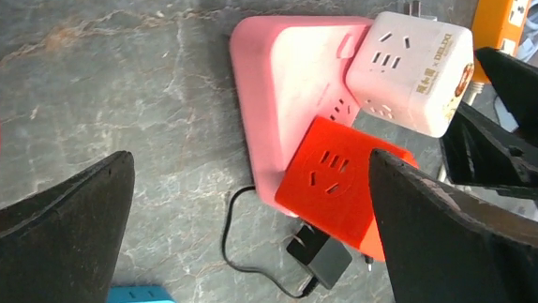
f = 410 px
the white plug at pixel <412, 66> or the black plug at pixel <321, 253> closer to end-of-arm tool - The white plug.
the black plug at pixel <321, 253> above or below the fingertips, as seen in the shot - Below.
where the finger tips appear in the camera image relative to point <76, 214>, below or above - Above.
